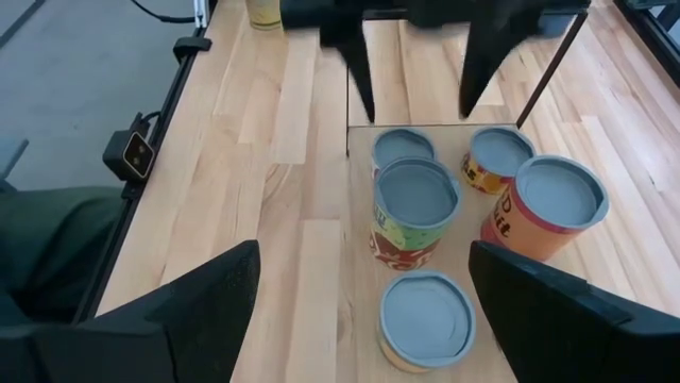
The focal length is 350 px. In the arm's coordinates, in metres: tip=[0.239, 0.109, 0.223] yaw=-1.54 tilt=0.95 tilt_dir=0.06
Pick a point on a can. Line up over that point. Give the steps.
Can: pixel (554, 202)
Going straight down, the gripper lands at: (360, 354)
Gap right in the picture ~ 0.145 m
Gap up in the picture ~ 0.091 m
Picture right, in the arm's axes = (cos(yaw), sin(yaw)) = (cos(-1.54), sin(-1.54)) = (0.031, -1.000)
Picture up, in the arm's axes = (-sin(yaw), cos(yaw)) = (1.000, 0.031)
Move = gap right * picture right + gap up * picture up = 0.145 * (0.031, -1.000) + 0.091 * (1.000, 0.031) = (0.095, -0.142) m
Goal = tip + move = (0.239, 0.109) + (0.095, -0.142) = (0.334, -0.033) m
Length of the move = sqrt(0.095**2 + (-0.142)**2) = 0.171 m
Already lined up (within 0.02 m)? 0.171 >= 0.02, so no
